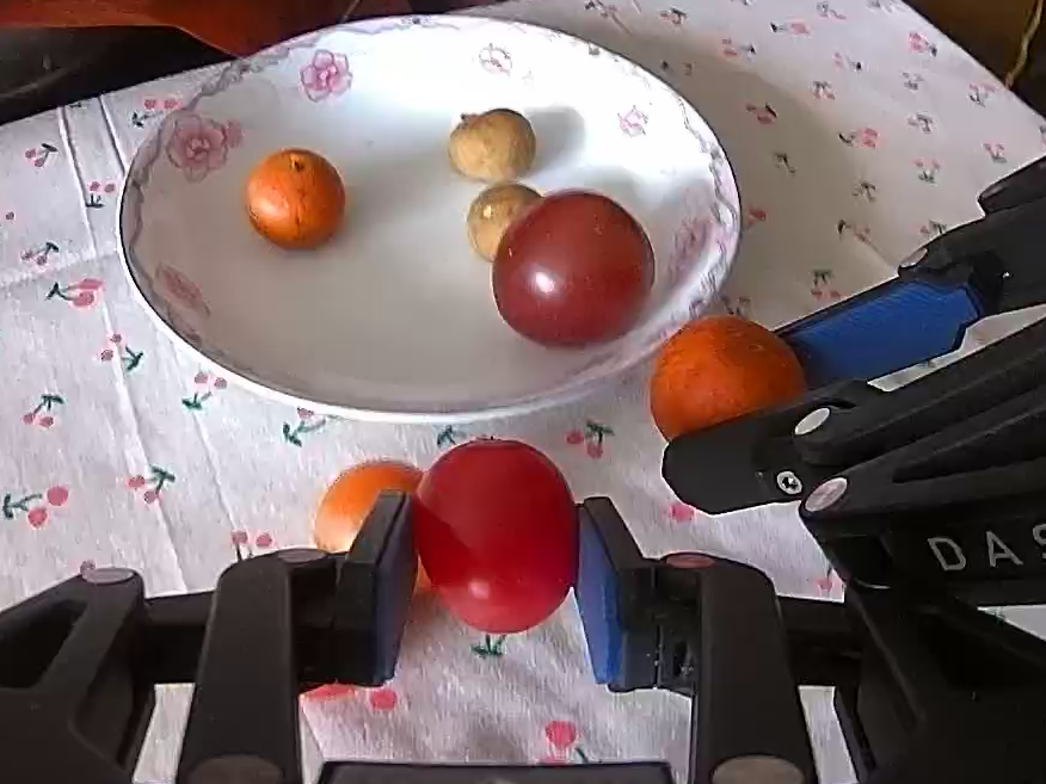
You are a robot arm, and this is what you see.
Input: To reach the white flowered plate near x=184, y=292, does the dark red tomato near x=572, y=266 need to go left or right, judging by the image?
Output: left
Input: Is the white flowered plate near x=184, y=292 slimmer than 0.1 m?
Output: no
